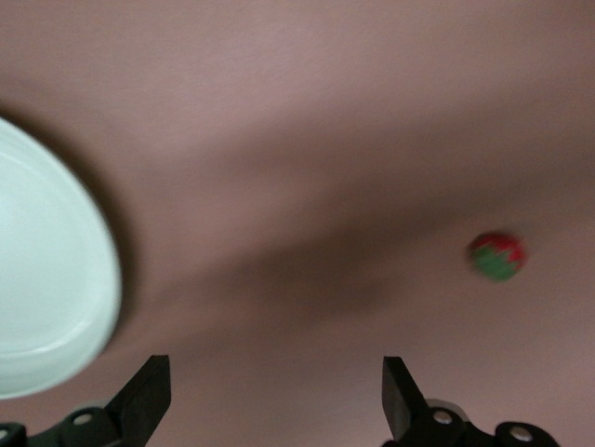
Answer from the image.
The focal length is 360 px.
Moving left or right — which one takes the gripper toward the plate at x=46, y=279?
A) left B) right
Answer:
A
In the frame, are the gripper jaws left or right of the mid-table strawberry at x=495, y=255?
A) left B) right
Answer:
A
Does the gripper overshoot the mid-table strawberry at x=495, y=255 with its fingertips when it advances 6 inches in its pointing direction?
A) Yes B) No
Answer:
A
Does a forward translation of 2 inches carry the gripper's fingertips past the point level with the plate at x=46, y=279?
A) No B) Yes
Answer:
A
